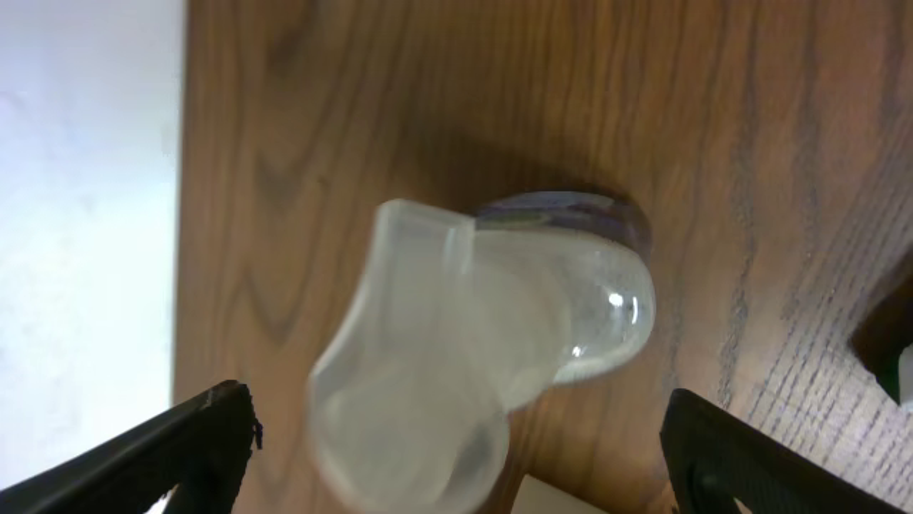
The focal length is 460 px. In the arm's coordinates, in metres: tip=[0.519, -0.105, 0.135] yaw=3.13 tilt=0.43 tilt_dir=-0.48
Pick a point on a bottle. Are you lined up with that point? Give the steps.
Bottle: pixel (502, 307)
Where the gripper would land: (451, 425)
Offset right in the picture ≈ 0.006 m
Offset up in the picture ≈ 0.020 m
Picture right, in the arm's axes = (cos(yaw), sin(yaw)) = (cos(3.13), sin(3.13)) = (-1.000, 0.012)
Picture up, in the arm's axes = (-sin(yaw), cos(yaw)) = (-0.012, -1.000)
Move = offset right · picture right + offset up · picture up = 0.006 · (-1.000, 0.012) + 0.020 · (-0.012, -1.000) = (-0.006, -0.020) m
New position = tip + move = (0.519, -0.105) + (-0.006, -0.020) = (0.513, -0.125) m
Distance to move = √((-0.006)² + (-0.020)²) = 0.021 m
Lined up (within 0.02 m)? 0.021 ≥ 0.02, so no
